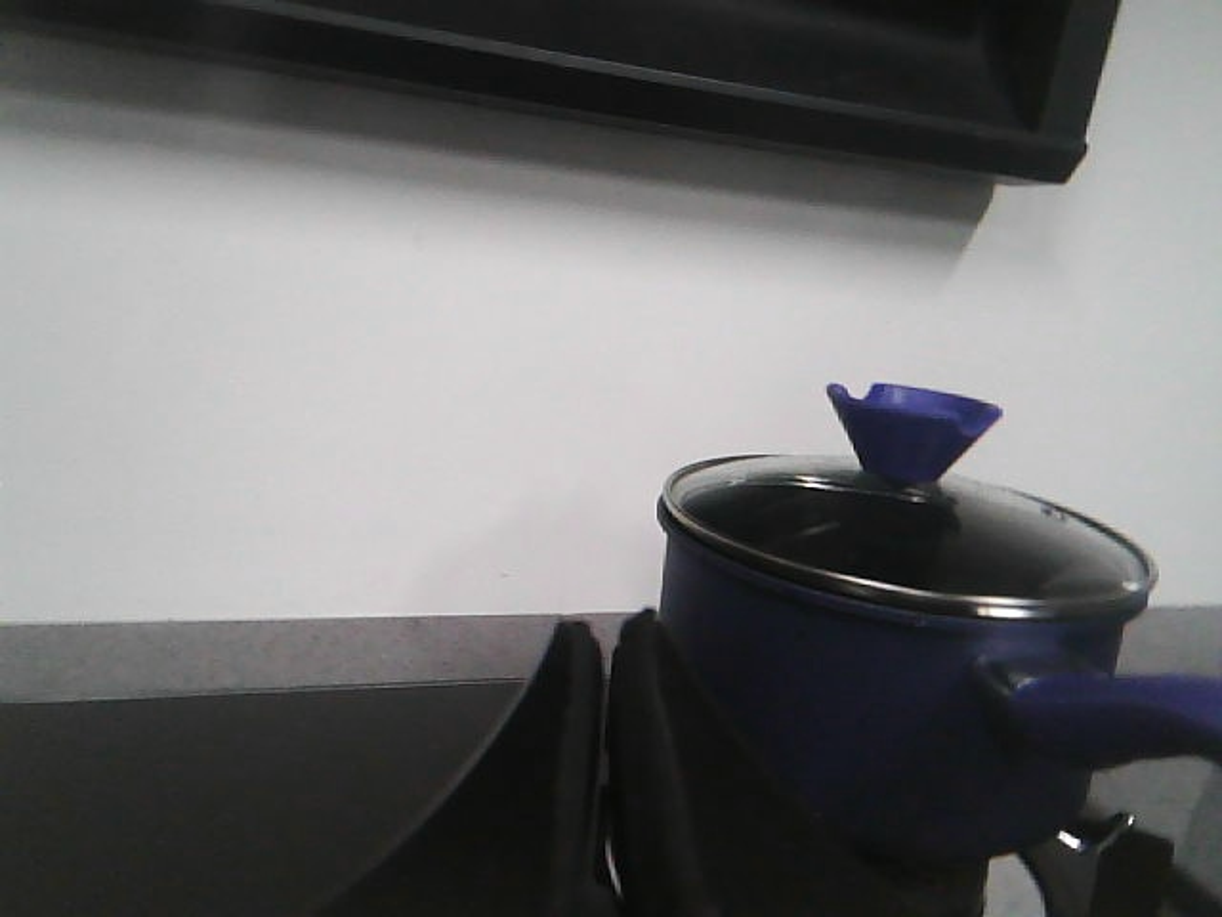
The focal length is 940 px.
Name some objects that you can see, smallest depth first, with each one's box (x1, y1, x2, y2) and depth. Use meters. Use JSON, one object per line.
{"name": "dark blue cooking pot", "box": [659, 386, 1222, 860], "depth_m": 0.276}
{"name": "black range hood", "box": [0, 0, 1119, 181], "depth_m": 0.559}

